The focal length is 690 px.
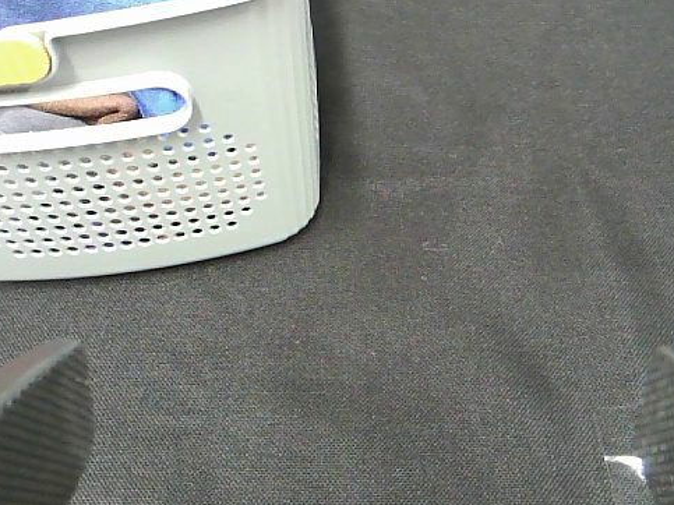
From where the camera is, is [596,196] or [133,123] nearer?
[133,123]

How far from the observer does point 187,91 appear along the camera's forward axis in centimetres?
32.7

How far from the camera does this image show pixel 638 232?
0.44 m

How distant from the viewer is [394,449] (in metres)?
0.37

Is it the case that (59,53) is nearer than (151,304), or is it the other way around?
(59,53)

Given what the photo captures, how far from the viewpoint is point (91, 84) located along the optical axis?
1.027ft

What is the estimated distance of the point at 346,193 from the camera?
480 millimetres

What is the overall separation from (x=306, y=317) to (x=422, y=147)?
0.17 metres

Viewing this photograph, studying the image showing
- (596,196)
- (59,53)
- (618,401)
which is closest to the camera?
(59,53)

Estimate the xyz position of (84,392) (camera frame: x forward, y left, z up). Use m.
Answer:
(0.122, 0.043, -0.024)

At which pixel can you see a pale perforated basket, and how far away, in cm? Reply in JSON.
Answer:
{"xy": [138, 176], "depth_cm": 37.0}

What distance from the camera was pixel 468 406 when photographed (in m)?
0.38

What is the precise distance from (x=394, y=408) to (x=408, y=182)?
16.9 centimetres

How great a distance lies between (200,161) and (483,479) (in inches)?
8.71

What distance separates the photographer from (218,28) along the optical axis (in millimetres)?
305

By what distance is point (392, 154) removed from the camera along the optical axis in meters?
0.50

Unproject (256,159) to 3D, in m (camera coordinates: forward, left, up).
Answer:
(0.385, 0.045, 0.052)

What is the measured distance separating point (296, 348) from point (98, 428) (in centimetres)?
11.4
